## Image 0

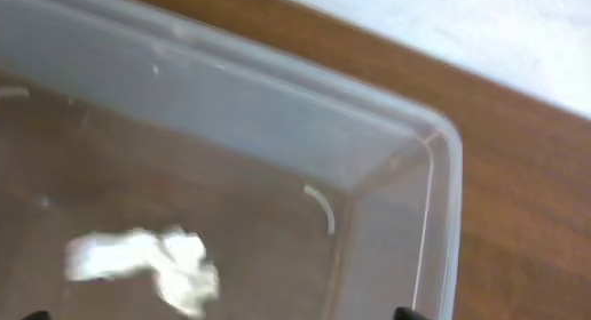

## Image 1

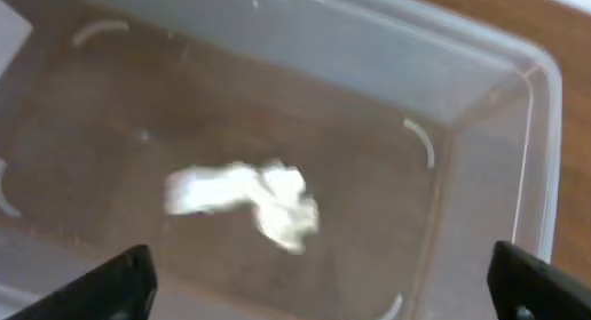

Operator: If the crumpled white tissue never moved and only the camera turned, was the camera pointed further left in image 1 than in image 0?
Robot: yes
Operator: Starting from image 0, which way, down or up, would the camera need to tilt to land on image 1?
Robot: down
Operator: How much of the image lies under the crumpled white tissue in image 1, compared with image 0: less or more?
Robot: more
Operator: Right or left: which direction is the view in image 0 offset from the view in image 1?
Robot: right
